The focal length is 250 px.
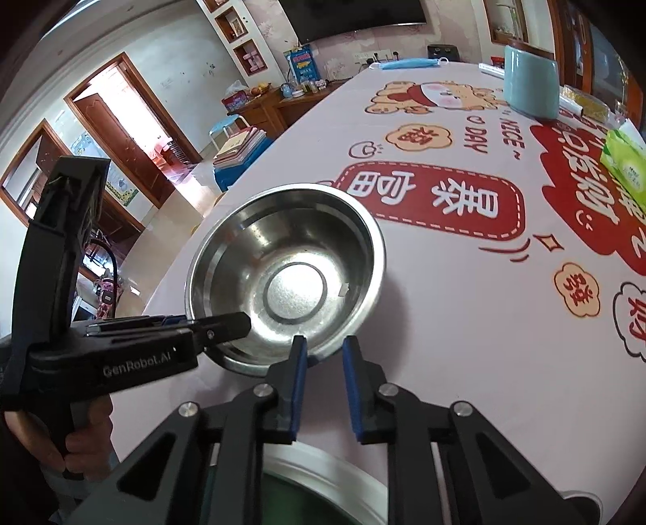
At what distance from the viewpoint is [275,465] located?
12.6 centimetres

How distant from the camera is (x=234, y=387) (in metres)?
0.186

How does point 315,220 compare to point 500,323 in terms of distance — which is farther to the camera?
point 315,220

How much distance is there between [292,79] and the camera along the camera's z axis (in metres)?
1.757

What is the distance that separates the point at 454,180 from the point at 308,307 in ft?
0.647

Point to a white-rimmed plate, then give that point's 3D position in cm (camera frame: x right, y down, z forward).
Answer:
(323, 465), at (-0.1, 11.3, 11.8)

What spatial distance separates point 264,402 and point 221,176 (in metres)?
1.282

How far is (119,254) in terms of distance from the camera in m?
2.507

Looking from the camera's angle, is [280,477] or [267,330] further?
[267,330]

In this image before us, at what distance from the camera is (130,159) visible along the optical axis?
2.202 m

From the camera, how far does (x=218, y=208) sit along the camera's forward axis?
0.344m

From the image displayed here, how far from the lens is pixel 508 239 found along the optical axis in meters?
0.168

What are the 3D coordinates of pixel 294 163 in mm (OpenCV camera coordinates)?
(-43, -168, 333)

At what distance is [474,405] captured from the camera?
123 millimetres

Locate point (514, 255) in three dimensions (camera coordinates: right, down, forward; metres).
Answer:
(0.158, -0.019, 0.160)

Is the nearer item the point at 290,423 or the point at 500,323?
the point at 290,423

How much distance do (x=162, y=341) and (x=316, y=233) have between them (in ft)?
0.475

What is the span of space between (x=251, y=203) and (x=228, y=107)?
96.02 inches
